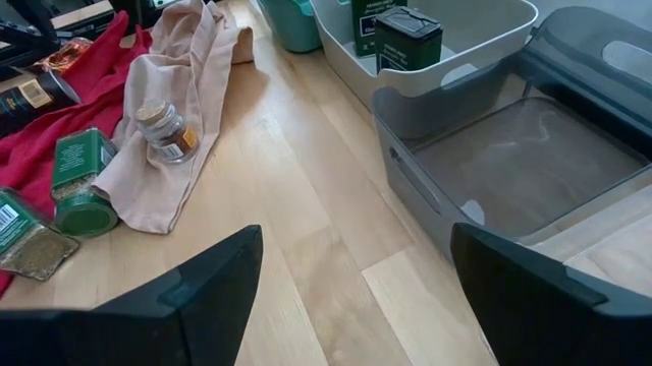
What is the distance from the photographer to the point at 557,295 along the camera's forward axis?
6.4 centimetres

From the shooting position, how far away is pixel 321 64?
0.406m

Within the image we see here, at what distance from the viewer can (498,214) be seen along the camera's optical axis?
0.834 feet

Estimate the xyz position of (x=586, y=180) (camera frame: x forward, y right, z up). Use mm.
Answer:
(257, 203, 1)

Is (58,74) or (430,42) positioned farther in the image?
(58,74)

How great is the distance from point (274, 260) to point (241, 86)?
0.783 feet

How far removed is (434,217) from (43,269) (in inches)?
12.59

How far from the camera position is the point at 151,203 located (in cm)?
30.9

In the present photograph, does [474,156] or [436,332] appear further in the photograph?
[474,156]

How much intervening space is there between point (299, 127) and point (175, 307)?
11.77 inches

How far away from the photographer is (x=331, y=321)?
0.747 feet

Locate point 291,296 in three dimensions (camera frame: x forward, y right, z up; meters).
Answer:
(0.243, -0.025, -0.084)

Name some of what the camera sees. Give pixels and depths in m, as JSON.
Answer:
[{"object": "pale bin", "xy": [479, 29], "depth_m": 0.330}, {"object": "grey bin", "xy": [530, 153], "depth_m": 0.281}]

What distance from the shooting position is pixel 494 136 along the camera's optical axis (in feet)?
0.974

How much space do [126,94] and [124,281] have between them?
212 millimetres

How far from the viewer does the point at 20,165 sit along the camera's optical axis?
1.148 feet

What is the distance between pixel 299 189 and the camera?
299mm
